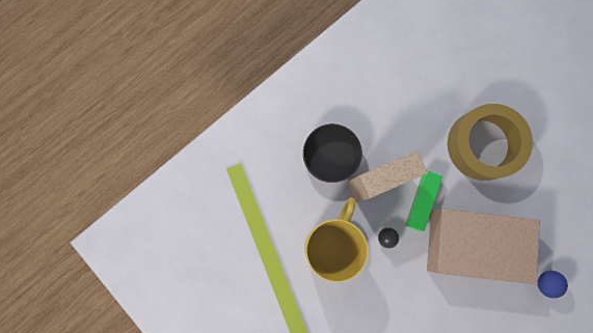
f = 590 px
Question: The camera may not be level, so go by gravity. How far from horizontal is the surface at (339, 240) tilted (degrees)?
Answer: 0 deg.

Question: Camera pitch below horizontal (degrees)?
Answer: 83 deg.

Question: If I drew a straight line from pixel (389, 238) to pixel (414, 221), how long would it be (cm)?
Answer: 4.5 centimeters.

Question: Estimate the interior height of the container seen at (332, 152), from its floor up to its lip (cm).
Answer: 3.3 centimeters.

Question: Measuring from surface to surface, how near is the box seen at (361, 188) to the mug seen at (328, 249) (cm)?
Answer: 1.0 centimeters.

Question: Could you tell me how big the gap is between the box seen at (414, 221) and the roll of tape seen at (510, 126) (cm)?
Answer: 3.2 centimeters.

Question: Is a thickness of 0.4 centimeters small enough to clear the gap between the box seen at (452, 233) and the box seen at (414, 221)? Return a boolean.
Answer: True

